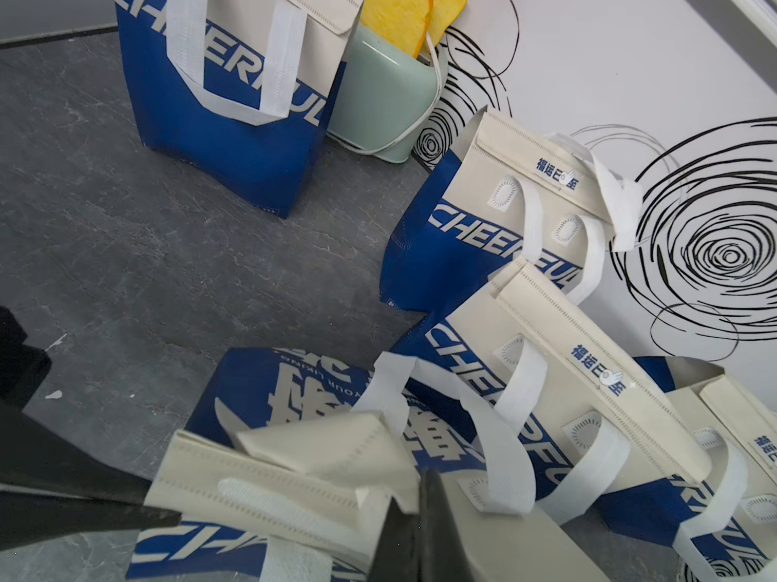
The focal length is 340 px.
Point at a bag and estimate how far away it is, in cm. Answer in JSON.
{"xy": [224, 108], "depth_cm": 29.6}
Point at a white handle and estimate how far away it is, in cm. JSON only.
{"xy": [186, 3], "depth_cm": 26.5}
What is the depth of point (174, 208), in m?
0.418
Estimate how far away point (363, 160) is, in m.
0.587
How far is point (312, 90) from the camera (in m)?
0.343
